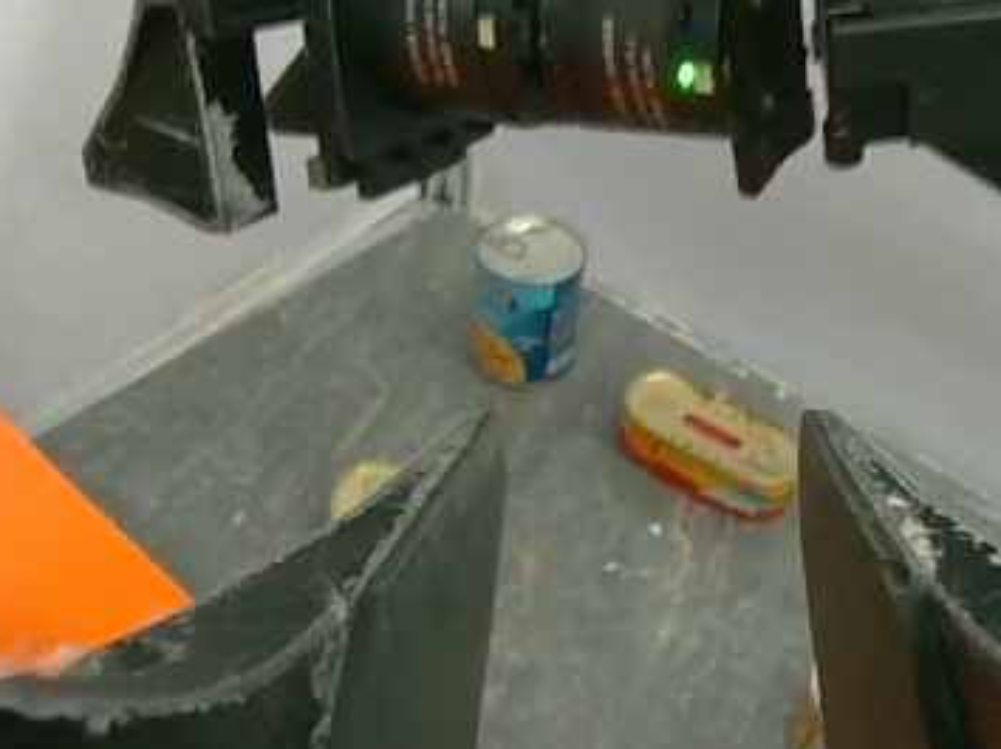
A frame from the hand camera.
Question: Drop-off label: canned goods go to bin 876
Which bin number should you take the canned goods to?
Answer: Bin 876

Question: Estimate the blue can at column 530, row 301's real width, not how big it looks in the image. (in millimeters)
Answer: 80 mm

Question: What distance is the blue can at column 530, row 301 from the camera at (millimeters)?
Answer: 828 mm

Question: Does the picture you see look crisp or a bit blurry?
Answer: A bit blurry

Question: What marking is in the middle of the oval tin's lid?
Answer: A red elongated stripe

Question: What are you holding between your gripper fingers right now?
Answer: Nothing

